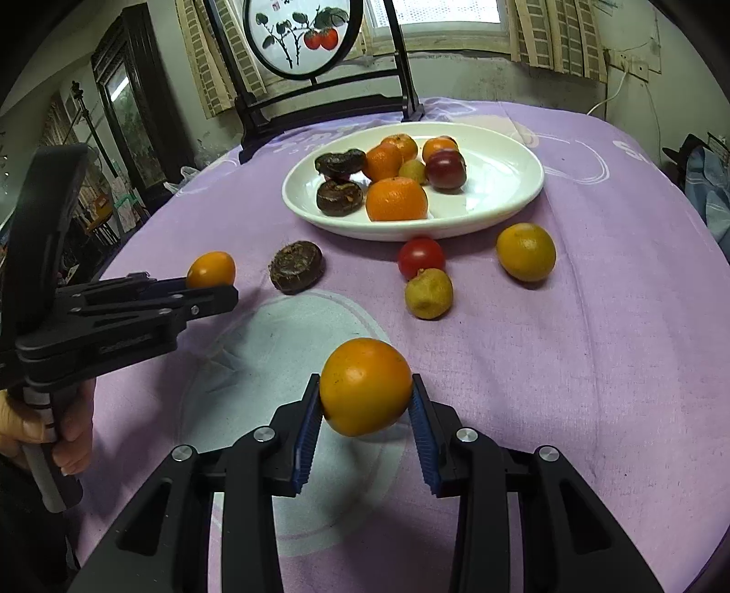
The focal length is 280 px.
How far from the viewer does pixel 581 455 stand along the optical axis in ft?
0.306

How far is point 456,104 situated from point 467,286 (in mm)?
469

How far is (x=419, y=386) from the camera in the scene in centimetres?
10.6

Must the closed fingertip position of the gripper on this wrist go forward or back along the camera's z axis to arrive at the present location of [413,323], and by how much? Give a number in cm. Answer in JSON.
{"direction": "forward", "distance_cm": 3.5}

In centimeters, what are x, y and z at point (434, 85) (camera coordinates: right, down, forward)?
(25.2, -84.2, 77.3)

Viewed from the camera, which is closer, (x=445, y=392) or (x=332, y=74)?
(x=445, y=392)

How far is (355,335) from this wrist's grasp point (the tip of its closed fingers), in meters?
0.045

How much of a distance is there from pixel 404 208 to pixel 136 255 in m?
0.438

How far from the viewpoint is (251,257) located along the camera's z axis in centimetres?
24.4

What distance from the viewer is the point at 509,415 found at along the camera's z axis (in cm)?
11.9

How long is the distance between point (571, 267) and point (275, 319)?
0.708 ft

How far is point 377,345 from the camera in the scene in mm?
108

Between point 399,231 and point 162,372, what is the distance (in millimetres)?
215

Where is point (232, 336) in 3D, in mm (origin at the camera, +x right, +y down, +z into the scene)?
(-99, 19, 190)

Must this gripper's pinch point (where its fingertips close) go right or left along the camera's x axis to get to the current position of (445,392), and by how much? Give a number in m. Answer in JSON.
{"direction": "right", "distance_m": 0.039}

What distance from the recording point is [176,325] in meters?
0.110

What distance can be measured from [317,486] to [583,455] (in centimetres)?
13.3

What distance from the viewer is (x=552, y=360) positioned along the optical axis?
0.423 ft

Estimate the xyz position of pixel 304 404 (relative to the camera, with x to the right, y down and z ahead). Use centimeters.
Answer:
(-2.2, 3.3, 9.4)

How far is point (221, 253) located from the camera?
0.576ft

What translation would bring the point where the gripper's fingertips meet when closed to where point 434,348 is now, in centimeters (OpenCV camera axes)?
(3.6, -1.6, 2.3)

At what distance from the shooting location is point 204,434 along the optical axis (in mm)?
144

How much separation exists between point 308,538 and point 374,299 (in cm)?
14.7

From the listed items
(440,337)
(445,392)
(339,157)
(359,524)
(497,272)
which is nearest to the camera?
(359,524)

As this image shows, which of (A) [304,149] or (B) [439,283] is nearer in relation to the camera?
(B) [439,283]

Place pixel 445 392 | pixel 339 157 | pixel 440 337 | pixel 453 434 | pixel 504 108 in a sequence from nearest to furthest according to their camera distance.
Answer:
1. pixel 453 434
2. pixel 445 392
3. pixel 440 337
4. pixel 339 157
5. pixel 504 108
